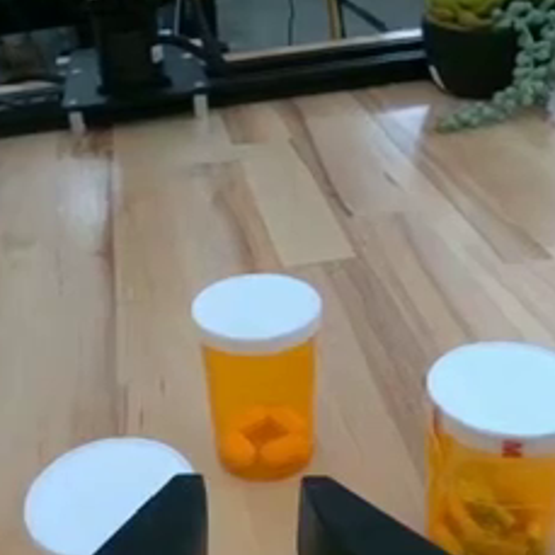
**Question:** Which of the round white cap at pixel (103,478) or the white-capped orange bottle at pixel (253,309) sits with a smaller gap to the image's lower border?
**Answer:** the round white cap

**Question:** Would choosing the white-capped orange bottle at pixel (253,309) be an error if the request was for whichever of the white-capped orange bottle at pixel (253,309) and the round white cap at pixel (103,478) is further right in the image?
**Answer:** no

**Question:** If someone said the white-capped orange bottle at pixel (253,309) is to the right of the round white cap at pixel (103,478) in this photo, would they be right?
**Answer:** yes

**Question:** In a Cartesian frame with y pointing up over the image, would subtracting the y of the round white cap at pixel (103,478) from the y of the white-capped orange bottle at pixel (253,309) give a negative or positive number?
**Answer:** positive

